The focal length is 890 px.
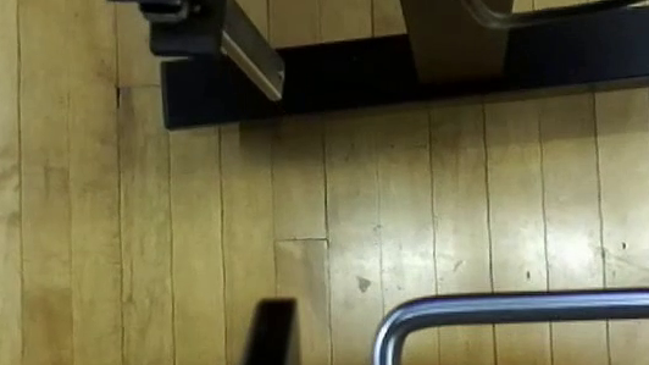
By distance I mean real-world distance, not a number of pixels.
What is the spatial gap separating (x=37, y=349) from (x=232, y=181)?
0.944ft

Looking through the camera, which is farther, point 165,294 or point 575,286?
point 165,294

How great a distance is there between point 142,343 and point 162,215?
14.2 centimetres

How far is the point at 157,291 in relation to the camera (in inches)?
38.65

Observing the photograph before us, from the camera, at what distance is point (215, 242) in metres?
0.98

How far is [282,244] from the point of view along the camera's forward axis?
96.4 cm

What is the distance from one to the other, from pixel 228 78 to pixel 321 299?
0.823ft

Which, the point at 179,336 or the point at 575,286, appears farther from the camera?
the point at 179,336

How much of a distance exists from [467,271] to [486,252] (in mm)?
28

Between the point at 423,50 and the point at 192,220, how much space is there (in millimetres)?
367

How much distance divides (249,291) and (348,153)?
18.3 cm

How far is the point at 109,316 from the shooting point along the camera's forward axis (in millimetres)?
988

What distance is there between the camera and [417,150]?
950 millimetres

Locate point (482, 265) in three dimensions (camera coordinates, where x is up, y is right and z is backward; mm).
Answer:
(-88, 167, -926)

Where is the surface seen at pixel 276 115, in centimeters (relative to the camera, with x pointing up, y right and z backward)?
(6.7, -4.8, -91.3)

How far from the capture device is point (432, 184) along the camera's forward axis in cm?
94.4

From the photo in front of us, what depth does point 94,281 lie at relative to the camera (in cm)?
99.6

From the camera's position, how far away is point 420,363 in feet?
3.02

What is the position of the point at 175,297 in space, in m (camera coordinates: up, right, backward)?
(-0.126, -0.162, -0.978)

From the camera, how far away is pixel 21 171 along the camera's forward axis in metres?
1.02

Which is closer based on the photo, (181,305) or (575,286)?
(575,286)
